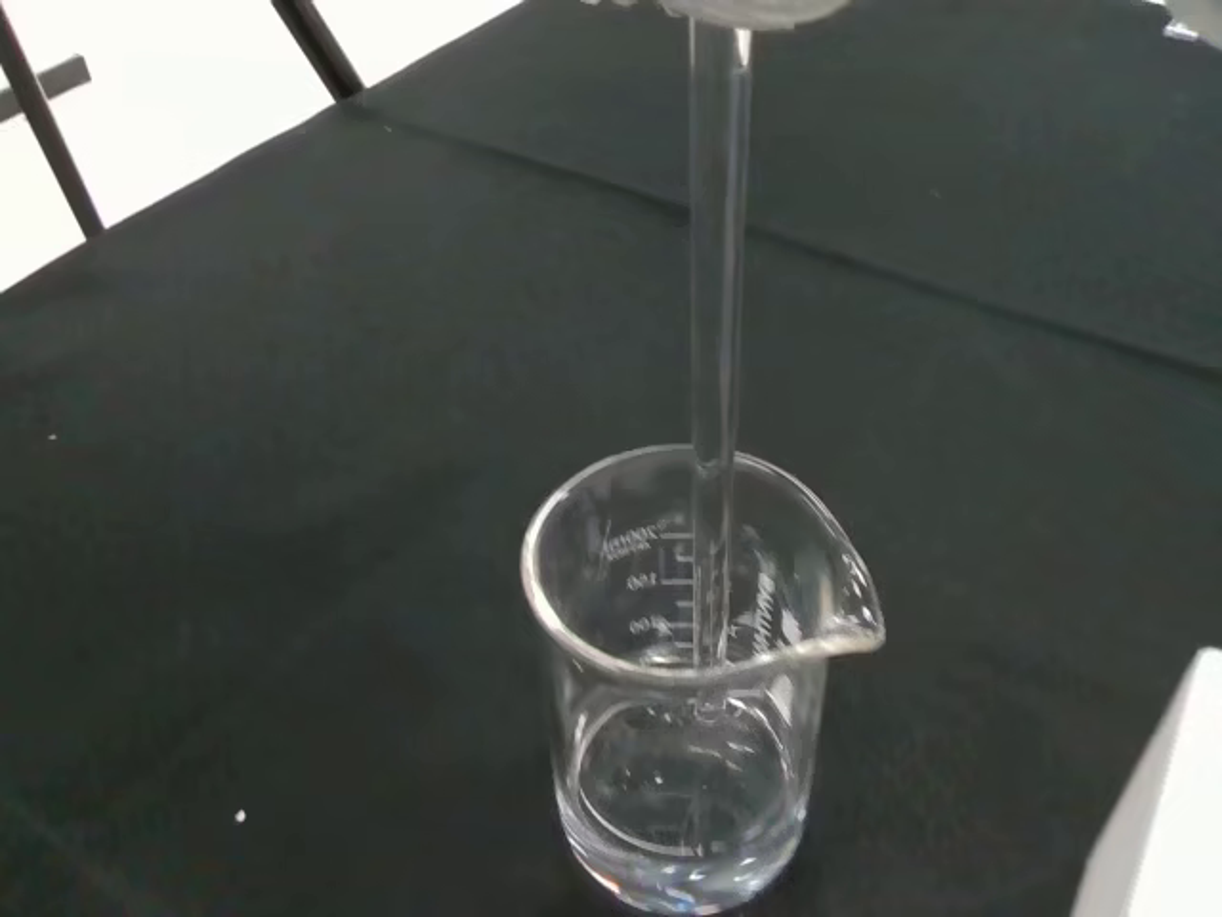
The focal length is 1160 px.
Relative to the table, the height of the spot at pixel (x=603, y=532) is 7.8 cm.
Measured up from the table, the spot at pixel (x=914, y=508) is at 0.0 cm.
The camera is 27.6 cm above the table.
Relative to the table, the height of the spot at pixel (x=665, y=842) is 2.4 cm.
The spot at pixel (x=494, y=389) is 0.0 cm above the table.
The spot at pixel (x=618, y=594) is 5.5 cm above the table.
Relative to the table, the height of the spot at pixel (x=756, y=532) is 7.7 cm.
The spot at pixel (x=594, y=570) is 6.9 cm above the table.
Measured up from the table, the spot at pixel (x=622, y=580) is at 5.9 cm.
